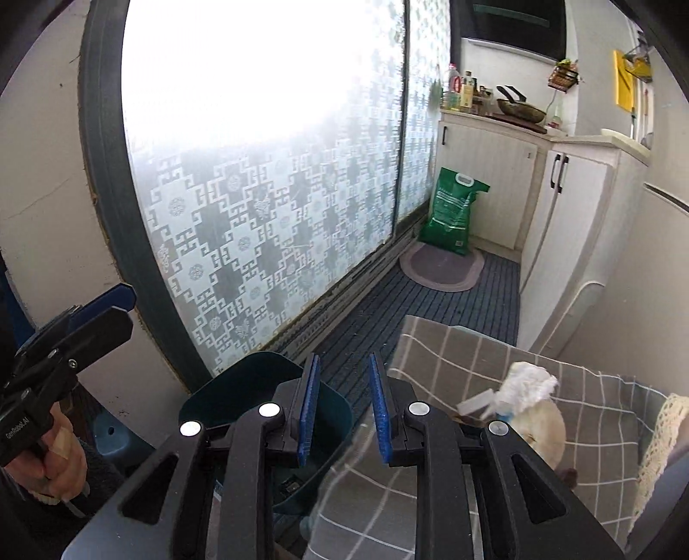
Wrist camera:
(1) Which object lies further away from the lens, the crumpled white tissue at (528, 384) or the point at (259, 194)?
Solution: The point at (259, 194)
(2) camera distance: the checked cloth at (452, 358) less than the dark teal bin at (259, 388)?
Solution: Yes
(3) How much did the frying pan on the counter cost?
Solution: Can't tell from the photo.
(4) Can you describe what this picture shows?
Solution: A gripper with blue-edged jaws is held over a table with a grey checked cloth and a dark bin beside it, with patterned glass panels and a narrow kitchen area with white cabinets behind.
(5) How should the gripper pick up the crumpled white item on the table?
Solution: Pinch it gently from above.
